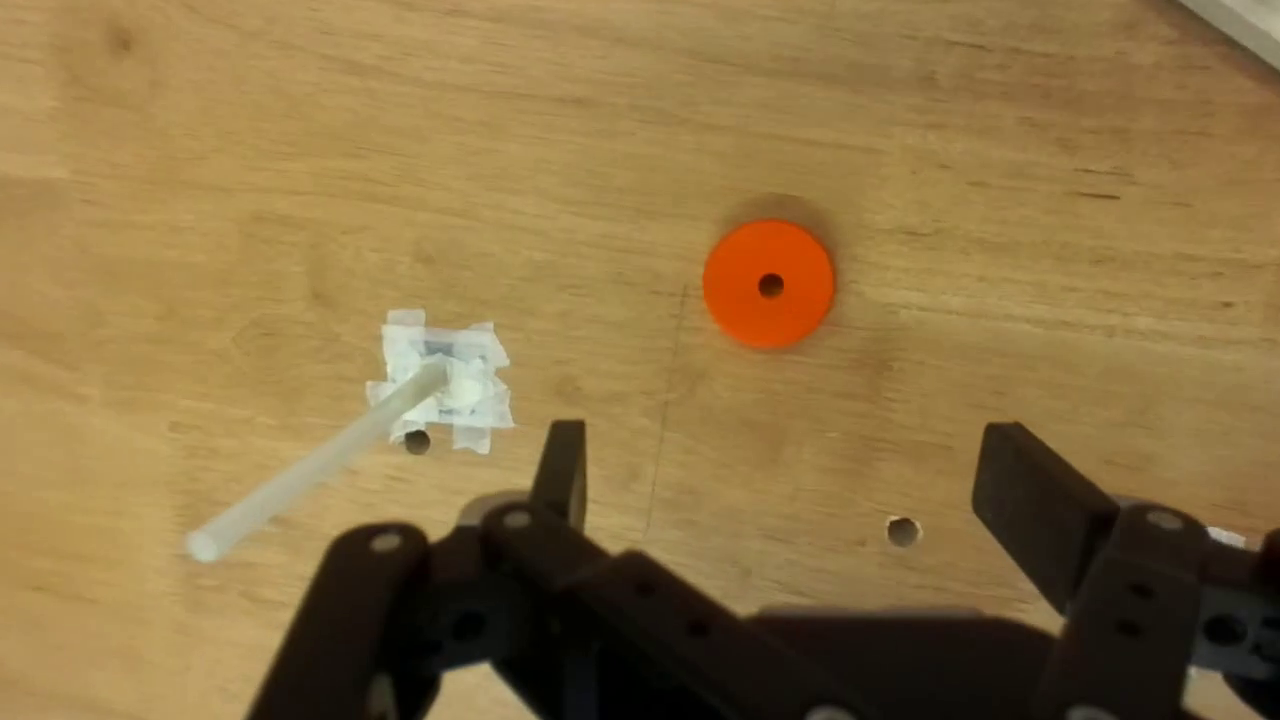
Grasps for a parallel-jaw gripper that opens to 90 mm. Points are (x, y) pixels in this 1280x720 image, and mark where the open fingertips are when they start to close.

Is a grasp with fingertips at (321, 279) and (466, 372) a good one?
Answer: No

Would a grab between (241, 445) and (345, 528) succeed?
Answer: Yes

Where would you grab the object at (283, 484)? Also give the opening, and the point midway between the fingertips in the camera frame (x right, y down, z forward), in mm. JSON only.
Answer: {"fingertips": [[251, 433], [356, 506]], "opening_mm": 30, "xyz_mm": [-80, 25, 173]}

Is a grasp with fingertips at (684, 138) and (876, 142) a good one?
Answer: No

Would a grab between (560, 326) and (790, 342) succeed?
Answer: No

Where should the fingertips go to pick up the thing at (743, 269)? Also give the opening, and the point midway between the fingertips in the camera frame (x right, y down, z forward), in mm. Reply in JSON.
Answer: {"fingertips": [[673, 315], [865, 248]], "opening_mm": 59, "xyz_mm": [36, -24, 216]}

